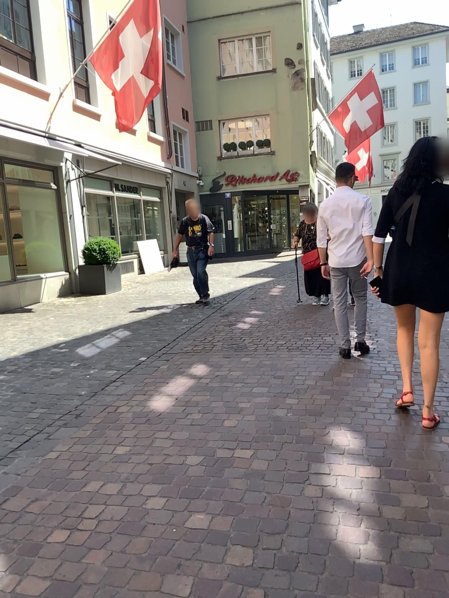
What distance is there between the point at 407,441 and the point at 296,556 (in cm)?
122

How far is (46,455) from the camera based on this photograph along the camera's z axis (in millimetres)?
2982

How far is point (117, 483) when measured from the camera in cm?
259

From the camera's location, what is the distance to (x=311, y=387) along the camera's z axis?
386cm

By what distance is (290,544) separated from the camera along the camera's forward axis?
202cm

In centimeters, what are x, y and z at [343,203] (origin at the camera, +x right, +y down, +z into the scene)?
(105, -83, 442)

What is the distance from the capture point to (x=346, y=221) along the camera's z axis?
442 centimetres

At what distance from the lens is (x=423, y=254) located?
113 inches

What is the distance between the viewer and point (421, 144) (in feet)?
9.18

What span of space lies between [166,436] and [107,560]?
1.15m

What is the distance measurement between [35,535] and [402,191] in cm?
261

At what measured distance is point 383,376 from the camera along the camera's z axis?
4.05 m

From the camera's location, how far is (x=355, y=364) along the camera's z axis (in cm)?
438

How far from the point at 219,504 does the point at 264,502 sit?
0.68 feet

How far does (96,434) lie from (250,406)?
1063mm

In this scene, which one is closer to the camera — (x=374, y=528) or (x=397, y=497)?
(x=374, y=528)

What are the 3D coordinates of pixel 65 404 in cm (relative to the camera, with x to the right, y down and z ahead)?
(-124, 83, 387)

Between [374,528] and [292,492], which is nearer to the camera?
[374,528]

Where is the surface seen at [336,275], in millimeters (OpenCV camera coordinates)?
(1022, -198, 4582)

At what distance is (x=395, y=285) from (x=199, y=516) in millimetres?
1742
